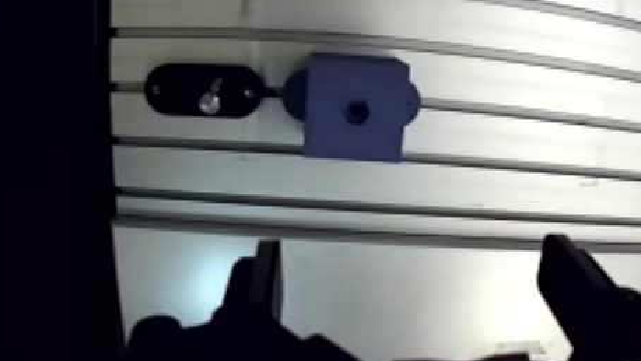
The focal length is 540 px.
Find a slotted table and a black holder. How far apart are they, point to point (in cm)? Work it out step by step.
Slotted table: at (542, 188), depth ~ 48.5 cm
Black holder: at (170, 87), depth ~ 44.6 cm
Gap across the image ~ 35.4 cm
Depth gap = 48.5 - 44.6 = 3.9 cm
Total distance = sqrt(gap across the image**2 + depth gap**2) = sqrt(35.4**2 + 3.9**2) = 35.6 cm
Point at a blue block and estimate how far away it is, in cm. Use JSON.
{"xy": [344, 139], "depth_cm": 40.0}
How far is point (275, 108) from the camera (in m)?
0.464
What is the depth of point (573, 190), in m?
0.486
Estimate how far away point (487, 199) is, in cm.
48.9
